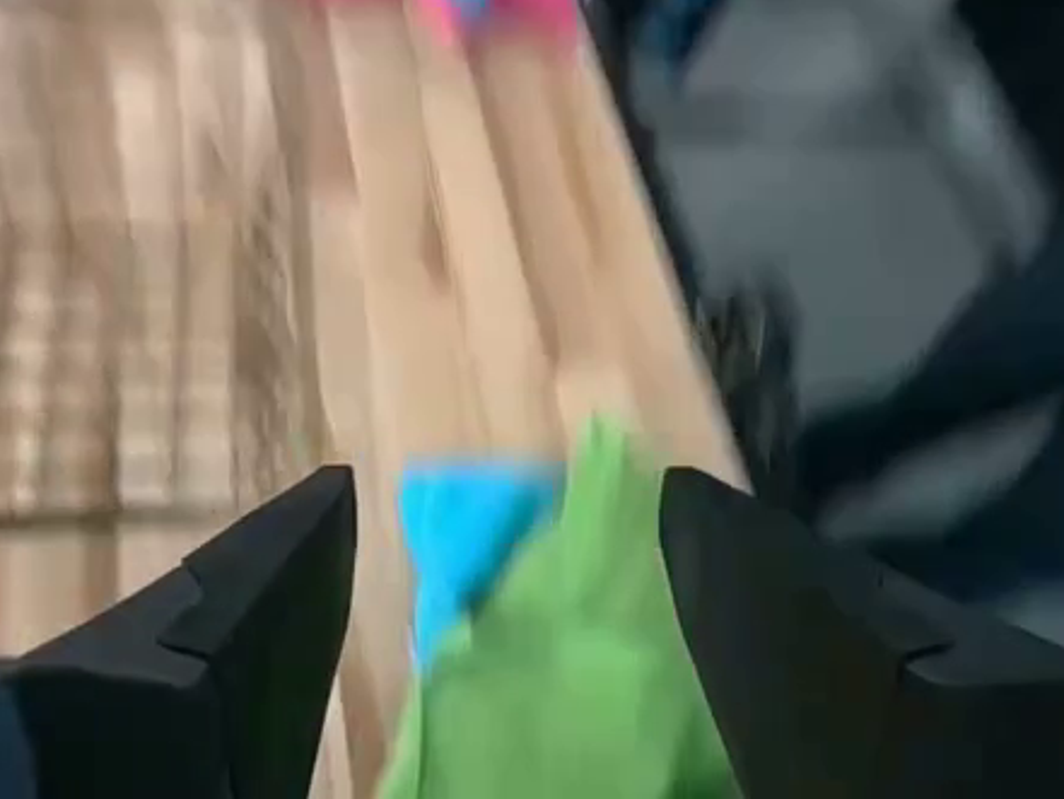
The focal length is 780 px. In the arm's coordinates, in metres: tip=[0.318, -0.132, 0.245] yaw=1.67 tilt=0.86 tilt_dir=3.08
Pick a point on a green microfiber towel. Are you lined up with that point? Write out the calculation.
Green microfiber towel: at (575, 640)
Going straight down, the gripper lands at: (362, 697)
Offset right in the picture ≈ 0.088 m
Offset up in the picture ≈ 0.021 m
Picture right, in the arm's axes = (cos(yaw), sin(yaw)) = (cos(1.67), sin(1.67)) = (-0.099, 0.995)
Picture up, in the arm's axes = (-sin(yaw), cos(yaw)) = (-0.995, -0.099)
Move = offset right · picture right + offset up · picture up = 0.088 · (-0.099, 0.995) + 0.021 · (-0.995, -0.099) = (-0.030, 0.085) m
Target = tip + move = (0.318, -0.132) + (-0.030, 0.085) = (0.288, -0.047) m
Length of the move = √((-0.030)² + 0.085²) = 0.090 m
Lined up (within 0.02 m)? 0.090 ≥ 0.02, so no
